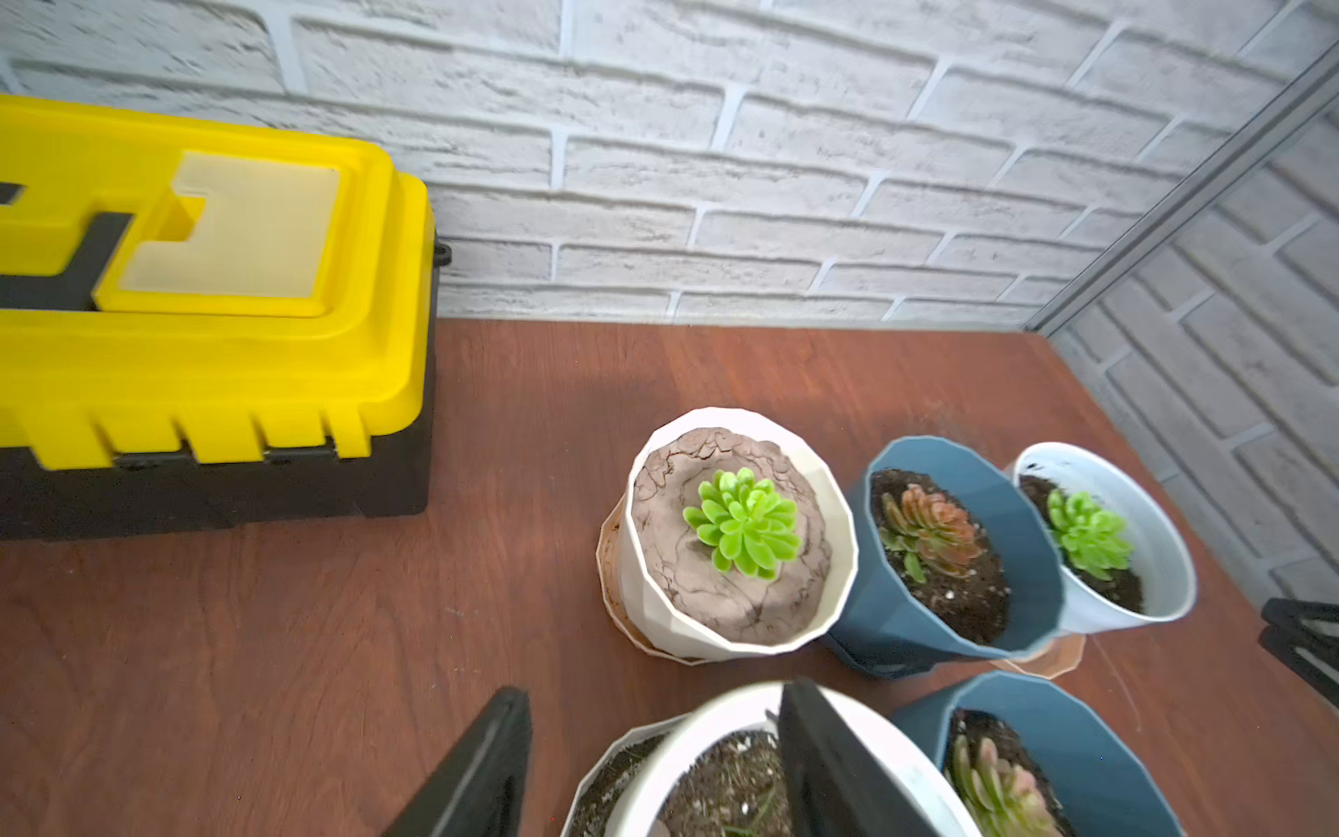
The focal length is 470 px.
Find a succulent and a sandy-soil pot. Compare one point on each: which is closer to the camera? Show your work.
Succulent: at (741, 521), depth: about 26.2 cm
Sandy-soil pot: at (890, 637), depth: about 29.5 cm
Compare the depths: 26.2 < 29.5
Closer to the camera: succulent
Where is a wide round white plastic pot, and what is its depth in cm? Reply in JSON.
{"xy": [676, 632], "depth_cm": 24.4}
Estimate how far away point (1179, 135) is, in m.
0.50
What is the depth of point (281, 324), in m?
0.20
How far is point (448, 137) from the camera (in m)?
0.36
